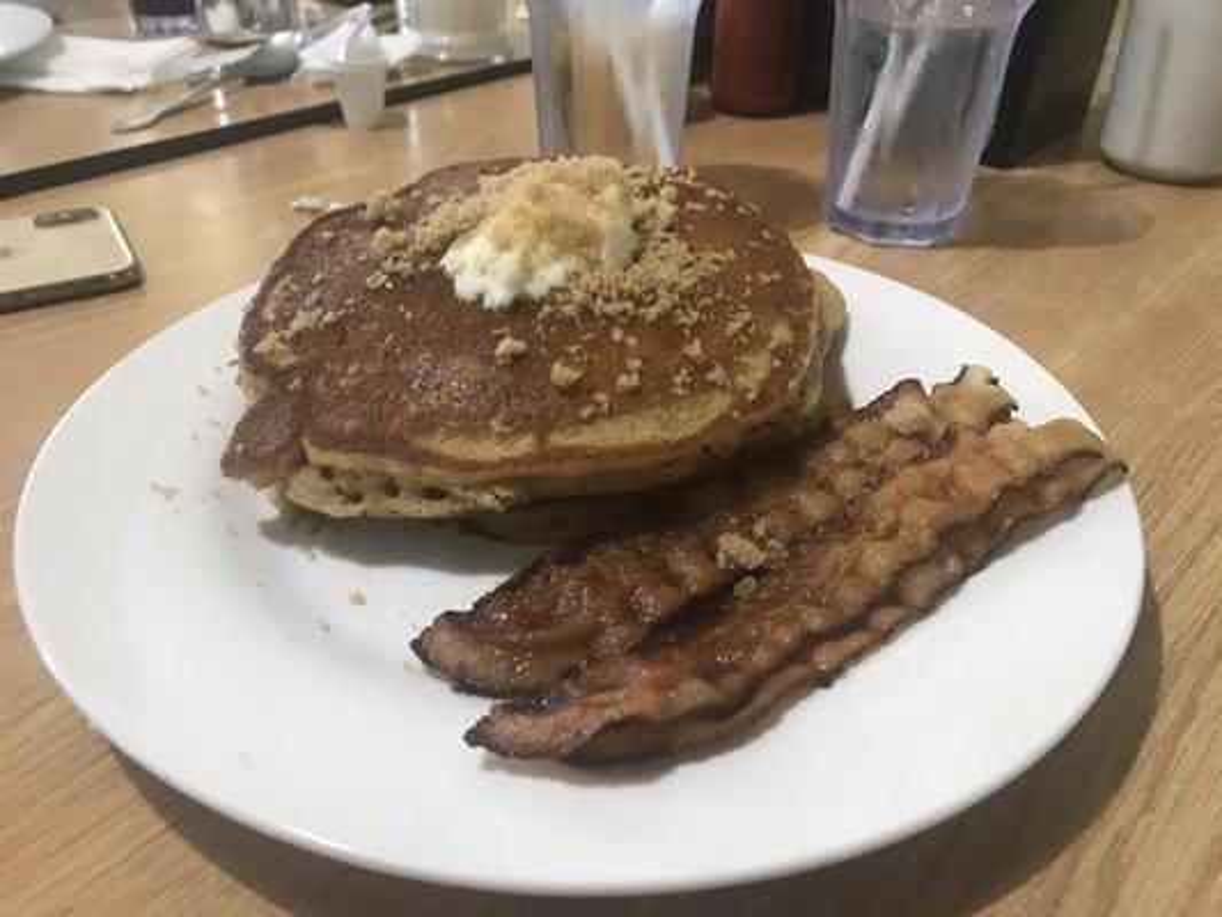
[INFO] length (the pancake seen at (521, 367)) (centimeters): 15.7
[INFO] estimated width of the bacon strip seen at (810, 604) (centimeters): 2.8
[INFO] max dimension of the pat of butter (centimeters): 5.4
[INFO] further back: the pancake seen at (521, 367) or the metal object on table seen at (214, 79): metal object on table
